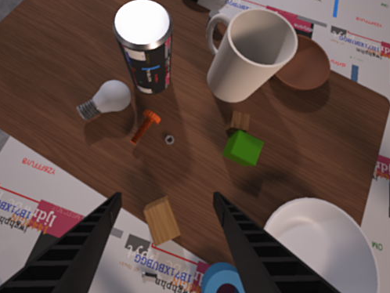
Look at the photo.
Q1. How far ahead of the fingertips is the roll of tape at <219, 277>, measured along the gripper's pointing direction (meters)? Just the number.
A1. 0.029

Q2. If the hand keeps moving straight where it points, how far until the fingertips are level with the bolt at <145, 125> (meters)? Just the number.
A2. 0.109

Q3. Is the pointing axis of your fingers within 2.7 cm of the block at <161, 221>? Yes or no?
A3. no

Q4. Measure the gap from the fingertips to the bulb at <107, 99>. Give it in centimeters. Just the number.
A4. 16.1

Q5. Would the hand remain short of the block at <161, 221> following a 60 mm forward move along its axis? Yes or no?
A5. no

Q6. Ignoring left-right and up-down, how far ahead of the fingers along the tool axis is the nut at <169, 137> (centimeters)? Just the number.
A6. 11.4

